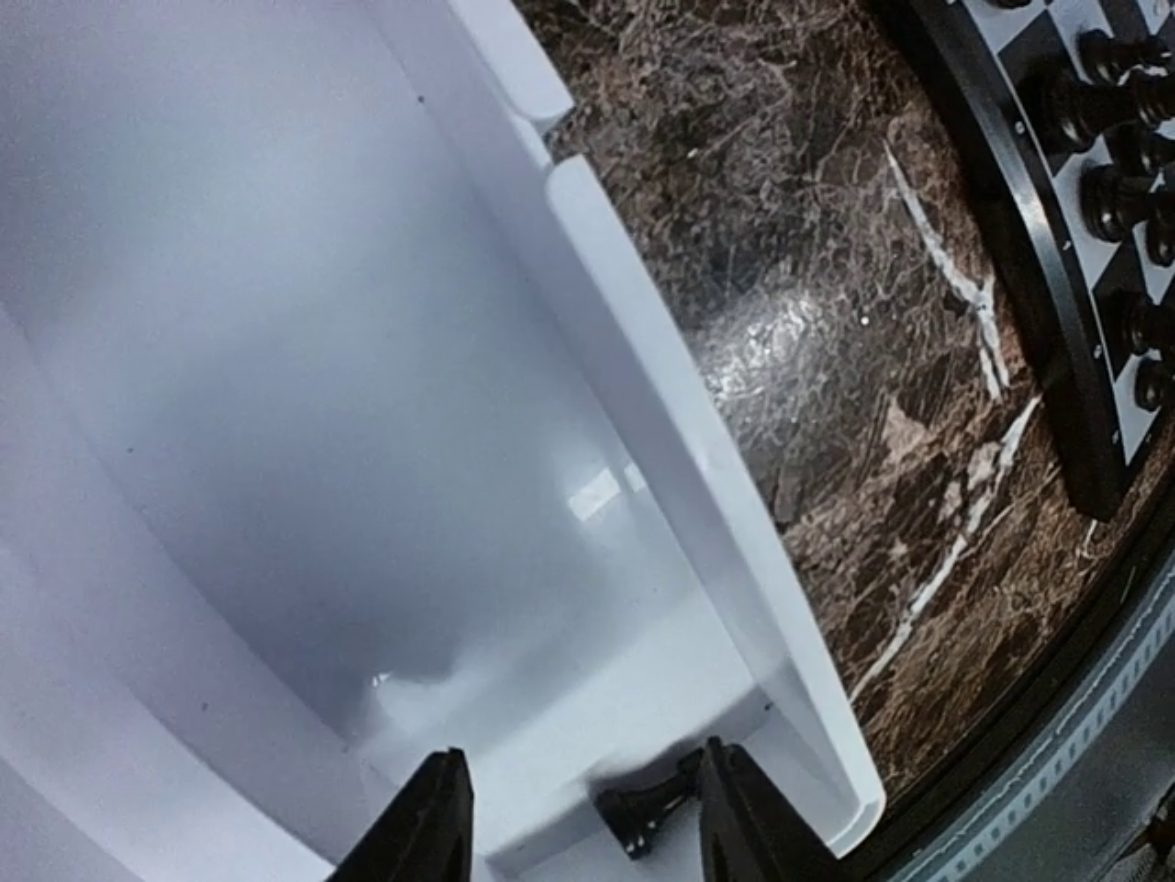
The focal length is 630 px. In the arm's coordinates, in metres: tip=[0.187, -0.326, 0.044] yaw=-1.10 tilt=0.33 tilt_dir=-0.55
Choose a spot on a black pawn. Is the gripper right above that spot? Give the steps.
Black pawn: pixel (634, 816)
Where the gripper would land: (546, 687)
Offset right in the image ≈ 0.015 m
Offset up in the image ≈ -0.034 m
Image right, in the arm's axes = (cos(yaw), sin(yaw)) = (cos(-1.10), sin(-1.10)) = (0.454, -0.891)
Image up, in the arm's axes = (-sin(yaw), cos(yaw)) = (0.891, 0.454)
Move = offset right × image right + offset up × image up = 0.015 × (0.454, -0.891) + (-0.034) × (0.891, 0.454) = (-0.023, -0.029) m
Target = tip + move = (0.187, -0.326) + (-0.023, -0.029) = (0.164, -0.355) m
Length of the move = √((-0.023)² + (-0.029)²) = 0.037 m
Lined up (within 0.02 m)? 0.037 ≥ 0.02, so no
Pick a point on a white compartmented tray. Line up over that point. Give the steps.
White compartmented tray: pixel (377, 486)
Where the gripper would land: (546, 687)
Offset right in the image ≈ -0.027 m
Offset up in the image ≈ 0.044 m
Image right, in the arm's axes = (cos(yaw), sin(yaw)) = (cos(-1.10), sin(-1.10)) = (0.454, -0.891)
Image up, in the arm's axes = (-sin(yaw), cos(yaw)) = (0.891, 0.454)
Move = offset right × image right + offset up × image up = -0.027 × (0.454, -0.891) + 0.044 × (0.891, 0.454) = (0.027, 0.044) m
Target = tip + move = (0.187, -0.326) + (0.027, 0.044) = (0.214, -0.282) m
Length of the move = √(0.027² + 0.044²) = 0.052 m
Lined up before the move (within 0.02 m)? 0.052 ≥ 0.02, so no
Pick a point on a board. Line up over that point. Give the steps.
Board: pixel (981, 56)
Where the gripper would land: (546, 687)
Offset right in the image ≈ 0.089 m
Offset up in the image ≈ 0.126 m
Image right, in the arm's axes = (cos(yaw), sin(yaw)) = (cos(-1.10), sin(-1.10)) = (0.454, -0.891)
Image up, in the arm's axes = (-sin(yaw), cos(yaw)) = (0.891, 0.454)
Move = offset right × image right + offset up × image up = 0.089 × (0.454, -0.891) + 0.126 × (0.891, 0.454) = (0.153, -0.022) m
Target = tip + move = (0.187, -0.326) + (0.153, -0.022) = (0.340, -0.348) m
Length of the move = √(0.153² + (-0.022)²) = 0.155 m
Lined up before the move (within 0.02 m)? 0.155 ≥ 0.02, so no
